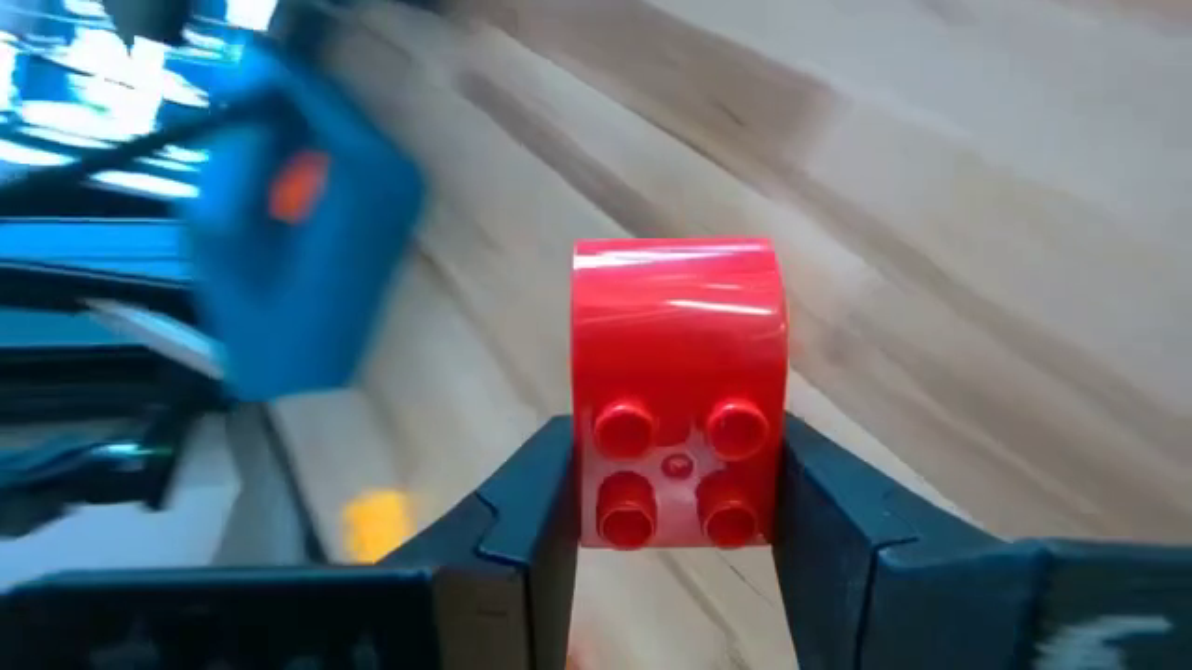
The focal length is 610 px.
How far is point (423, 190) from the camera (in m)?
0.375
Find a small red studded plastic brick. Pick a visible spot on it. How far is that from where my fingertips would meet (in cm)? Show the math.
Where the fingertips would meet: pixel (666, 437), depth ~ 10.9 cm
Small red studded plastic brick: pixel (677, 298), depth ~ 8.6 cm
Forward = object depth - fingertip depth = 8.6 - 10.9 = -2.3 cm
Right of the fingertips ~ -0.1 cm
Down from the fingertips ~ -2.4 cm
Distance = sqrt(forward**2 + right**2 + down**2) = sqrt((-2.3)**2 + (-0.1)**2 + (-2.4)**2) = 3.3 cm
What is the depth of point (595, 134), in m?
0.286
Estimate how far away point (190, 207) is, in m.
0.517
